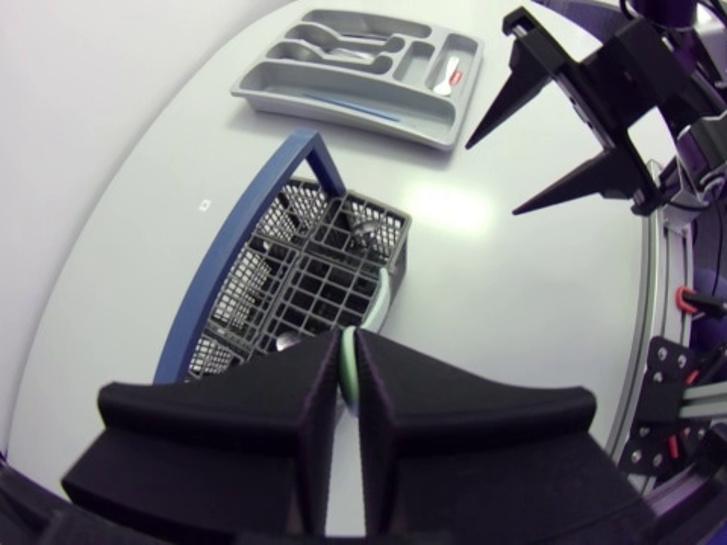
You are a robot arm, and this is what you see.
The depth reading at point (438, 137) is 452 millimeters.
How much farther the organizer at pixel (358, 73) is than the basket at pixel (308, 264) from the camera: 172 millimeters.
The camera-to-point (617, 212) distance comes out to 385 millimeters.
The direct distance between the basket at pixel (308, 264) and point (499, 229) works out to 247 millimeters.
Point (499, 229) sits 397 millimeters from the camera.
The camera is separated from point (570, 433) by 41 millimeters.
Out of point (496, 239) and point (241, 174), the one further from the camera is point (241, 174).
